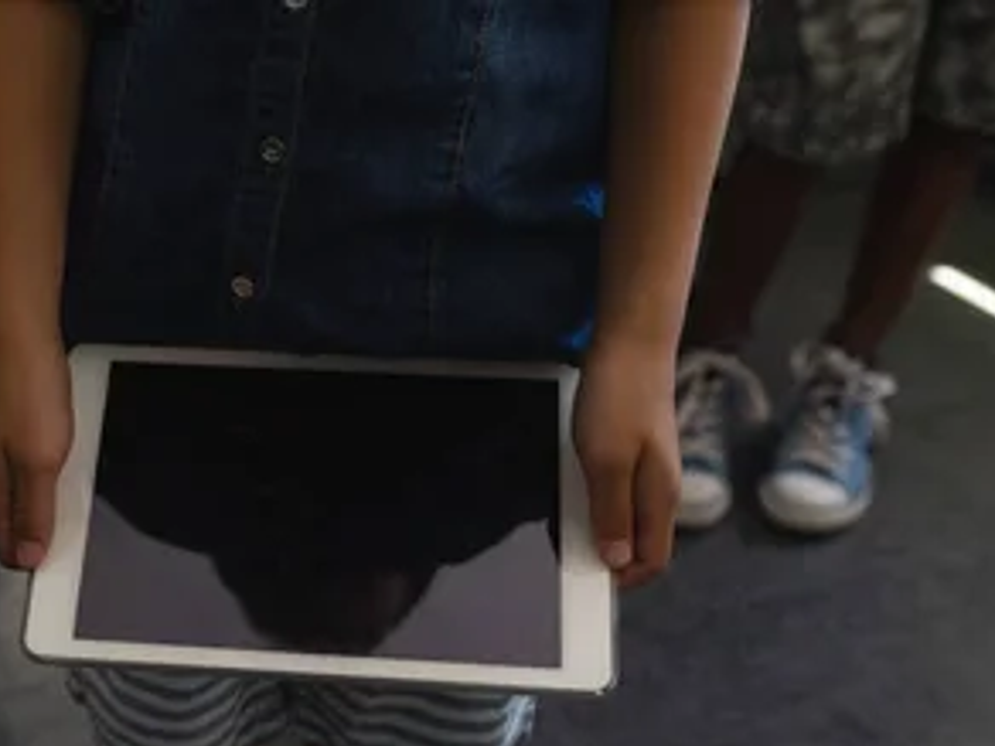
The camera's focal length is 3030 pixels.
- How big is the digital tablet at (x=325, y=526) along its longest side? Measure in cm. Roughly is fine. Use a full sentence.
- Based on the photo, the length of the digital tablet at (x=325, y=526) is estimated at 24 centimetres.
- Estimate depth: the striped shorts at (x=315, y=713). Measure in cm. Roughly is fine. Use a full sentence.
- From the lens, the striped shorts at (x=315, y=713) is about 152 centimetres away.
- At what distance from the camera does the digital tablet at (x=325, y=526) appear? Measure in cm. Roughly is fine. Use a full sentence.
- From the viewpoint of this photo, the digital tablet at (x=325, y=526) is 136 centimetres away.
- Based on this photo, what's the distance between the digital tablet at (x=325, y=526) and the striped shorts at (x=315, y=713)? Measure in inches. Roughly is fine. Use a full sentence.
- The real-world distance between the digital tablet at (x=325, y=526) and the striped shorts at (x=315, y=713) is approximately 7 inches.
